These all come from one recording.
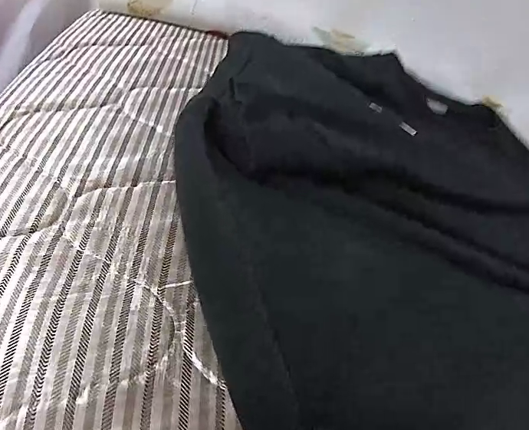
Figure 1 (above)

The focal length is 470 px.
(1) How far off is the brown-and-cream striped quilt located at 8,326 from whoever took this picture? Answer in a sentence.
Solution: In this image, the depth of the brown-and-cream striped quilt located at 8,326 is roughly 7.5 inches.
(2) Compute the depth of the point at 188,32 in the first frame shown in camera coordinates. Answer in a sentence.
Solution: In camera coordinates, the point at 188,32 in the first frame shown has a depth of 21.1 inches.
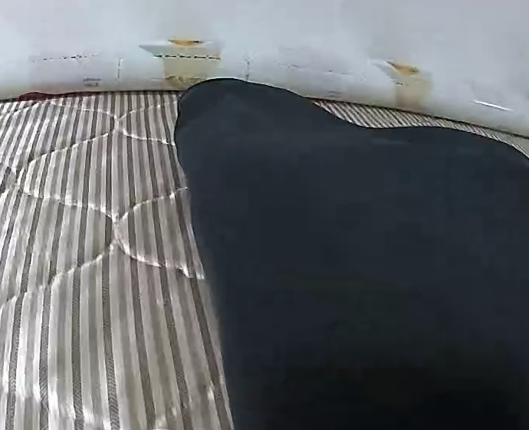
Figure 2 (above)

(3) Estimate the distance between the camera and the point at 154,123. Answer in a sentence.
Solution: As far as I can tell, the point at 154,123 is 15.7 inches from the camera.
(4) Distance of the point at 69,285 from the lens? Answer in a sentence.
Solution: The camera depth at the point at 69,285 is 9.4 inches.
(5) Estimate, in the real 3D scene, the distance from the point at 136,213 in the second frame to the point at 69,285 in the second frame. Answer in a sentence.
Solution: From the point at 136,213 in the second frame to the point at 69,285 in the second frame it is 2.8 inches.
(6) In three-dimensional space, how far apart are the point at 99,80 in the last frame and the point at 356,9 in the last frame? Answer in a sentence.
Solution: The segment joining the point at 99,80 in the last frame and the point at 356,9 in the last frame has a length of 10.3 inches.
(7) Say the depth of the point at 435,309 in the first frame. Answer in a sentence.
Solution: In camera coordinates, the point at 435,309 in the first frame has a depth of 9.2 inches.
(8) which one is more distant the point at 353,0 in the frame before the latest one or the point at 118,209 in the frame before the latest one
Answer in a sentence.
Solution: In terms of distance to the camera, between the point at 353,0 in the frame before the latest one and the point at 118,209 in the frame before the latest one the larger belongs to the point at 353,0 in the frame before the latest one.
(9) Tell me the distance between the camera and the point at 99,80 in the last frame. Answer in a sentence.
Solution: The photo places the point at 99,80 in the last frame at a depth of 17.0 inches.
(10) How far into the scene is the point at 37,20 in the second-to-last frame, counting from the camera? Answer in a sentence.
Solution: Relative to the camera, the point at 37,20 in the second-to-last frame sits at a depth of 19.1 inches.
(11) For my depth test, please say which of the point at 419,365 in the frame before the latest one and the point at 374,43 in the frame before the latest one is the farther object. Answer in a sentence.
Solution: Between the point at 419,365 in the frame before the latest one and the point at 374,43 in the frame before the latest one, the one lying at greater depth is the point at 374,43 in the frame before the latest one.
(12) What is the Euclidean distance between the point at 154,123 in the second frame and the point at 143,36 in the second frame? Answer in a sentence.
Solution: Measured point to point, the point at 154,123 in the second frame and the point at 143,36 in the second frame are 4.2 inches apart.
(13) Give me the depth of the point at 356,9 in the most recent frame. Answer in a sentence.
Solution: The estimated depth of the point at 356,9 in the most recent frame from the camera is 17.8 inches.
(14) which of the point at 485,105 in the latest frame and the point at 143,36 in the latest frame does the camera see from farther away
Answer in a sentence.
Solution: Between the point at 485,105 in the latest frame and the point at 143,36 in the latest frame, the object deeper in the scene is the point at 485,105 in the latest frame.
